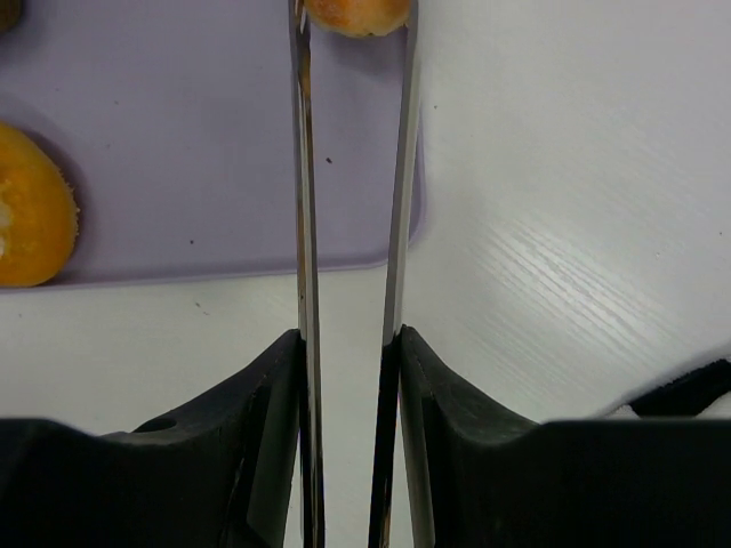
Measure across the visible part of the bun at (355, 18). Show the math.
True span ≈ 4.1 cm
Edges: (312, 18), (407, 18)
Span in the image = 407 − 312 = 95 px
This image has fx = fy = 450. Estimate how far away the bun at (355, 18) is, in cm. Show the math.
Depth = focal length × true span / span in the image = 450 × 4.1 / 95 = 19.4 cm
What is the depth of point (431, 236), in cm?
25.0
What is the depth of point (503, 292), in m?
0.253
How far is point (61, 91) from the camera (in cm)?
25.1
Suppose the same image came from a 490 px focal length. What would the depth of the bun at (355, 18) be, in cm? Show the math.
Depth = focal length × true span / span in the image = 490 × 4.1 / 95 = 21.1 cm
